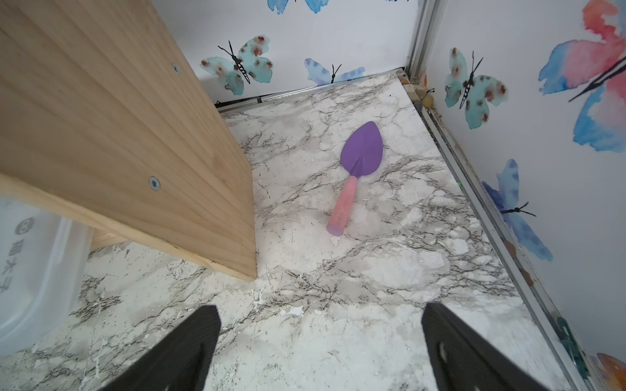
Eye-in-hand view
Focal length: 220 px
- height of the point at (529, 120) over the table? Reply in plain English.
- Measured up from the table, the point at (529, 120) is at 8.3 cm.
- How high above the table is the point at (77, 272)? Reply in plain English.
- The point at (77, 272) is 21.6 cm above the table.
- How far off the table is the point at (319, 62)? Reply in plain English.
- The point at (319, 62) is 3.4 cm above the table.
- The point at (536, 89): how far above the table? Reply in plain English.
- Relative to the table, the height of the point at (536, 89) is 11.4 cm.
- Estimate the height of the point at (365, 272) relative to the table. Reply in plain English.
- Measured up from the table, the point at (365, 272) is at 0.0 cm.
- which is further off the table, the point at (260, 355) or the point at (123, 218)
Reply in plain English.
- The one that's higher is the point at (123, 218).
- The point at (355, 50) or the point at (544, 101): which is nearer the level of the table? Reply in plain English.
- Of the point at (355, 50) and the point at (544, 101), the point at (355, 50) is lower.
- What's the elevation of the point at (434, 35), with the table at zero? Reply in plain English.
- The point at (434, 35) is 5.9 cm above the table.
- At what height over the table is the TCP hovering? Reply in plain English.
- The tool tip's height over the table is 22.3 cm.
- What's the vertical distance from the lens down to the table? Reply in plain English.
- The lens's height over the table is 33.1 cm.
